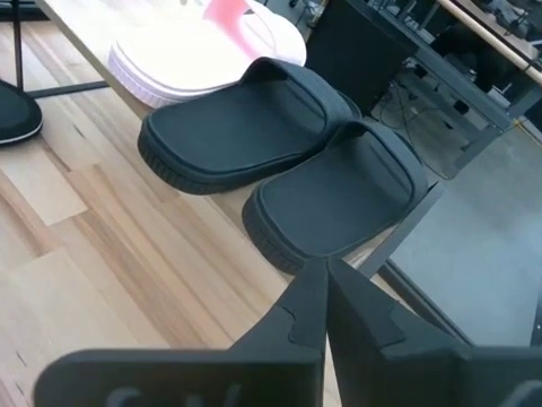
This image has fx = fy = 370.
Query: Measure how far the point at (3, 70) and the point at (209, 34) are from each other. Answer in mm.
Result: approx. 277 mm
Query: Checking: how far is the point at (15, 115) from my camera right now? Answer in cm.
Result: approx. 39.8 cm
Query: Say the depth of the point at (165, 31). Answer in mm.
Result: approx. 327 mm
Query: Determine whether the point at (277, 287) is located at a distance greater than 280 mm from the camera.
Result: yep
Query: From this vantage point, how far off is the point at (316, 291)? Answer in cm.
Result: approx. 7.9 cm
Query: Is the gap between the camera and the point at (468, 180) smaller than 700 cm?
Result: yep
